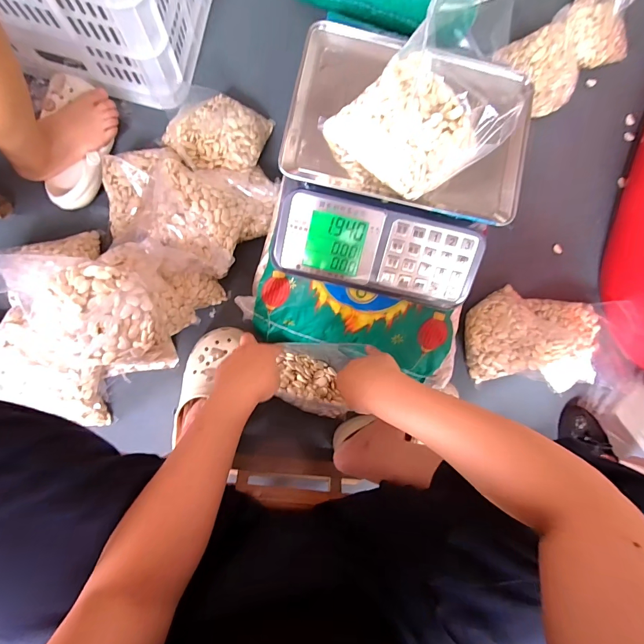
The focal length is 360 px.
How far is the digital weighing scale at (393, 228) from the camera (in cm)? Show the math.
Endpoints: (441, 50), (384, 294)
Actual size ≈ 37.2 cm
Size in pixels = √((441 - 384)² + (294 - 50)²) = 251 px
Depth = focal length × actual size / size in pixels = 360 × 37.2 / 251 = 53.4 cm
